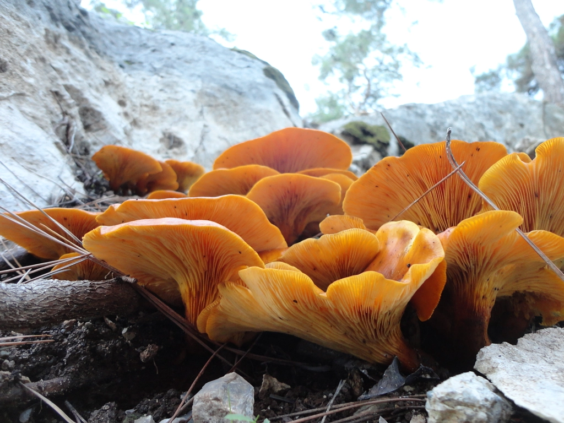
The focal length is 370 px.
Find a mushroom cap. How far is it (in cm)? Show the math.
Pixel: (330, 310)
Edge pixels: (201, 315), (435, 269)
Span in pixels = √((435 - 201)² + (315 - 269)²) = 238 px
Actual span ≈ 9.5 cm
Depth = focal length × actual span / span in pixels = 370 × 9.5 / 238 = 14.8 cm
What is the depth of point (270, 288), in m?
0.139
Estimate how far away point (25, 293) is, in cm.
14.1
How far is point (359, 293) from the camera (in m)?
0.134
